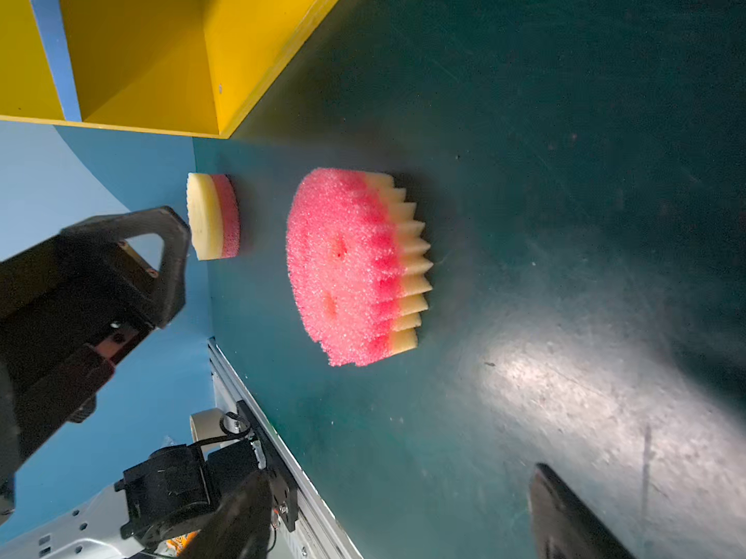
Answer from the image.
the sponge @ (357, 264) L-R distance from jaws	left by 16 mm
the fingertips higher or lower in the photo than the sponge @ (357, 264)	lower
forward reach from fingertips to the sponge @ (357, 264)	96 mm
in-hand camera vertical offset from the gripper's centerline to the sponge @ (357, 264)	up by 18 mm
